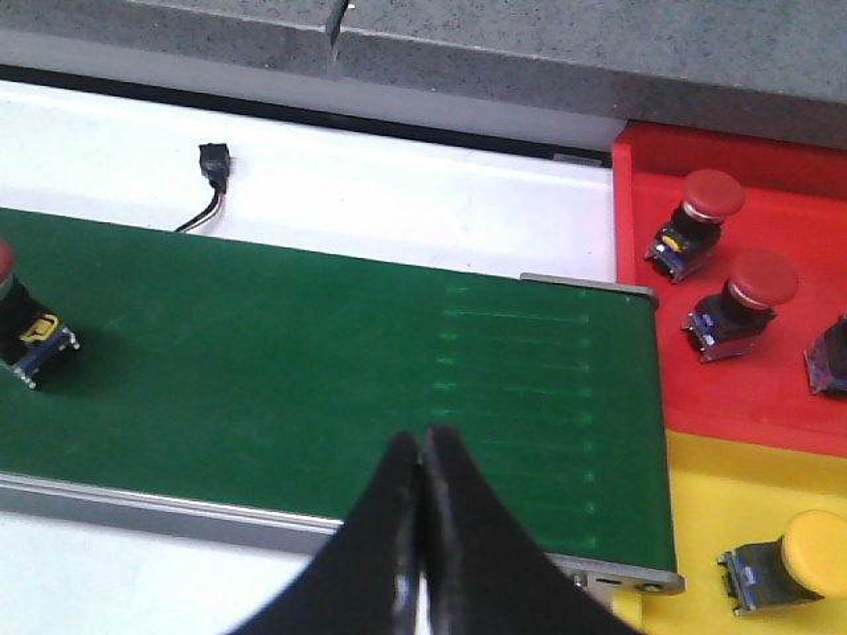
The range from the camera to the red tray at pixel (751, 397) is 40.9 cm.
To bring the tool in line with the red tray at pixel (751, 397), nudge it right.
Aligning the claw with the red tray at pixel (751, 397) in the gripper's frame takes 20.2 cm to the right and 12.8 cm down.
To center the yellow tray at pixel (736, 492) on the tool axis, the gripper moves 17.6 cm to the right and 16.3 cm down.
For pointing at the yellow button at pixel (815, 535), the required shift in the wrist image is down.
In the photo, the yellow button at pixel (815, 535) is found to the right of the gripper.
